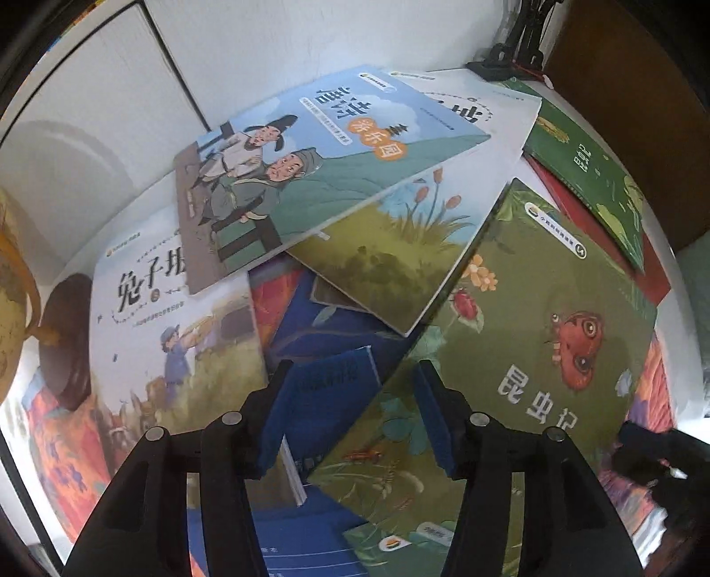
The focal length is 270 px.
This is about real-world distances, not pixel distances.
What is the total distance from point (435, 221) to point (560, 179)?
4.89 inches

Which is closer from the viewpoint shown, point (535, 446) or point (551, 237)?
point (535, 446)

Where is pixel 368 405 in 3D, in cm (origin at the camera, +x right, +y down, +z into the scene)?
(0.7, 4.7, 11.3)

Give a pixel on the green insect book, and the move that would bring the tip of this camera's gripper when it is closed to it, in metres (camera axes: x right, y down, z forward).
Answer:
(546, 337), offset (0.098, -0.014, -0.019)

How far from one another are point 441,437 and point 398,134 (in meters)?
0.170

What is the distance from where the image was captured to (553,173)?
5.91 inches

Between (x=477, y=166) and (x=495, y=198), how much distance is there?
0.023 metres

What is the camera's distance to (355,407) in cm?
12.0

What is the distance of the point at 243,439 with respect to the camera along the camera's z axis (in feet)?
0.226

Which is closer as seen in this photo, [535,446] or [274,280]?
[535,446]

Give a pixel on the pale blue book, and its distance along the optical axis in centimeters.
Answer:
(337, 146), 15.9 centimeters

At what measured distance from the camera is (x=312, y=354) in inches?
5.14

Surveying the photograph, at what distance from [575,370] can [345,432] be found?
0.123 metres

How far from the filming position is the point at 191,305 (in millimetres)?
140

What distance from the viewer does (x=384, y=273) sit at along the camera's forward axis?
0.433 ft

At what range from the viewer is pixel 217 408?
116 millimetres

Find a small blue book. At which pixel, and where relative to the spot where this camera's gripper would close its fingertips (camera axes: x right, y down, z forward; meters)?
[328,377], offset (-0.011, 0.004, -0.005)

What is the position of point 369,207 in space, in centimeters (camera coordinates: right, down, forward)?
(0.9, -4.8, 14.2)

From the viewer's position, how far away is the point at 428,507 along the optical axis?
9.2 cm

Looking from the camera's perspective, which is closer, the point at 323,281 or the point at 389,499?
the point at 389,499
